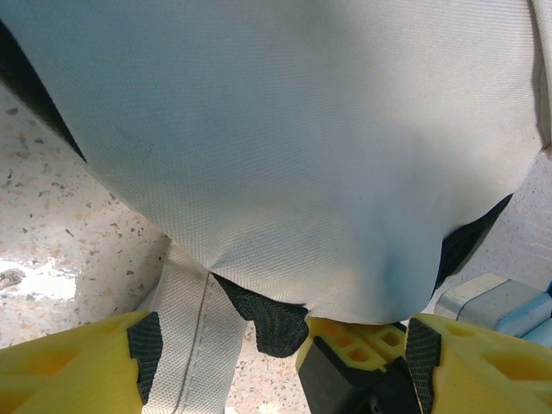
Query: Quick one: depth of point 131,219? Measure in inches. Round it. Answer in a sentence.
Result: Looking through the camera, point 131,219 is about 5in away.
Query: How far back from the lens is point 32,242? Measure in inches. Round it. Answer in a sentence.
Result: The depth of point 32,242 is 5in.
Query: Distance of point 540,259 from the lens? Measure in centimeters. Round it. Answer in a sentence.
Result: From the lens, point 540,259 is about 52cm away.
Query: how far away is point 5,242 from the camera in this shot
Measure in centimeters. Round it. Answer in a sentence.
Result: The z-distance from the camera to point 5,242 is 12cm.
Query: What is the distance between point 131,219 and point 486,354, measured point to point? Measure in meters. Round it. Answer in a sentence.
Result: The distance from point 131,219 to point 486,354 is 0.13m.
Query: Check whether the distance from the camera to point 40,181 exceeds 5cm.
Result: yes
